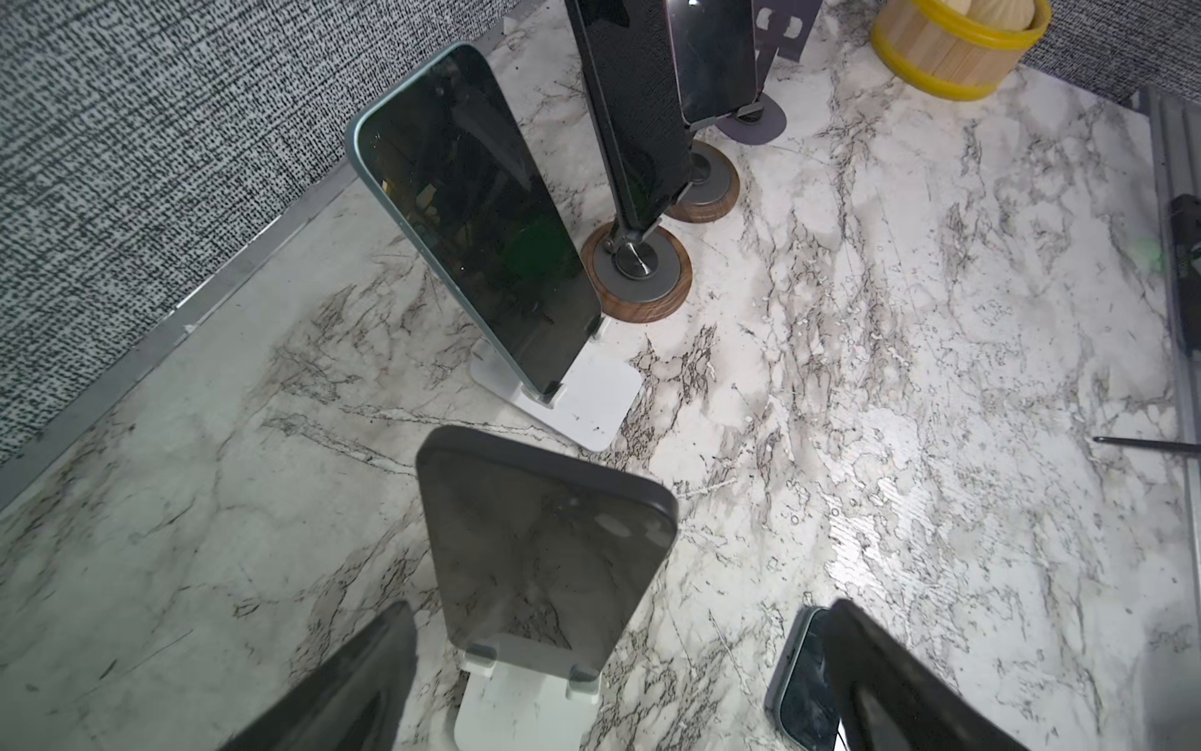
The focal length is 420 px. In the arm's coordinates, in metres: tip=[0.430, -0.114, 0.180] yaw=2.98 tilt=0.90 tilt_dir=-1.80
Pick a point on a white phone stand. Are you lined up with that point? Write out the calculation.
White phone stand: pixel (520, 706)
Spot straight below the gripper: (600, 617)
Offset right in the image ≈ -0.036 m
Offset up in the image ≈ -0.044 m
Image right, in the arm's axes = (cos(yaw), sin(yaw)) = (cos(2.98), sin(2.98)) = (-0.987, 0.161)
Image up, in the arm's axes = (-sin(yaw), cos(yaw)) = (-0.161, -0.987)
Move = offset right · image right + offset up · image up = -0.036 · (-0.987, 0.161) + (-0.044) · (-0.161, -0.987) = (0.043, 0.038) m
Target = tip + move = (0.430, -0.114) + (0.043, 0.038) = (0.473, -0.076) m
Distance to move = √(0.043² + 0.038²) = 0.057 m
Lined up (within 0.02 m)? 0.057 ≥ 0.02, so no
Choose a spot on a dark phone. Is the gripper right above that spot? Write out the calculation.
Dark phone: pixel (546, 552)
Spot straight below the gripper: (600, 617)
Offset right in the image ≈ -0.018 m
Offset up in the image ≈ 0.017 m
Image right, in the arm's axes = (cos(yaw), sin(yaw)) = (cos(2.98), sin(2.98)) = (-0.987, 0.161)
Image up, in the arm's axes = (-sin(yaw), cos(yaw)) = (-0.161, -0.987)
Move = offset right · image right + offset up · image up = -0.018 · (-0.987, 0.161) + 0.017 · (-0.161, -0.987) = (0.015, -0.020) m
Target = tip + move = (0.430, -0.114) + (0.015, -0.020) = (0.445, -0.134) m
Distance to move = √(0.015² + (-0.020)²) = 0.025 m
Lined up (within 0.02 m)? 0.025 ≥ 0.02, so no
